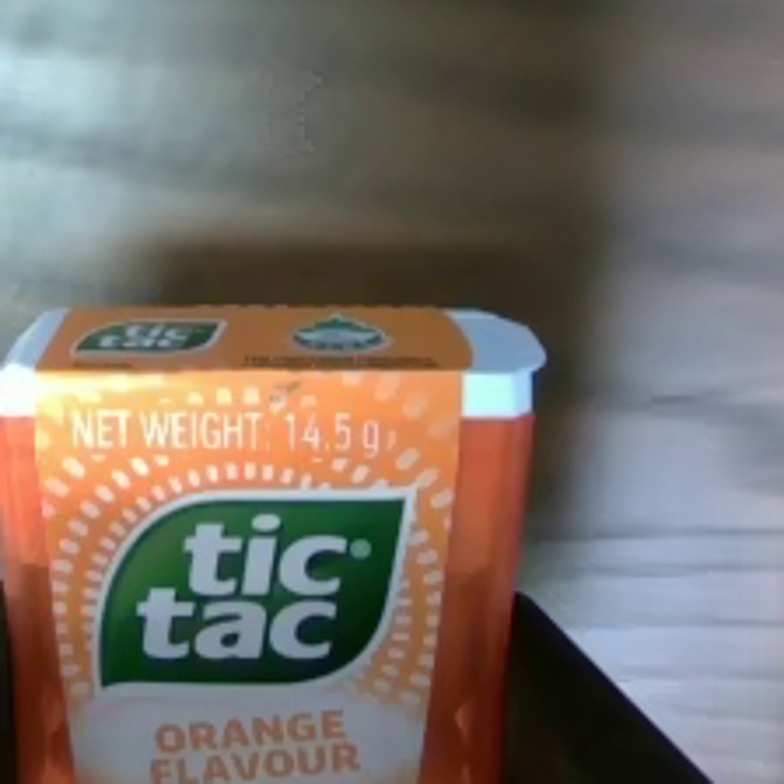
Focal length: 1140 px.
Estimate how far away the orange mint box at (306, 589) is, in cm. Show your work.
Physical span ≈ 3.5 cm
Edge pixels: (8, 589), (512, 589)
Apparent span = 512 - 8 = 504 px
Depth = focal length * physical span / apparent span = 1140 * 3.5 / 504 = 7.9 cm
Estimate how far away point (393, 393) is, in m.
0.076
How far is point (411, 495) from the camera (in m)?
0.077
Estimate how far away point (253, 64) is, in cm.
10.9
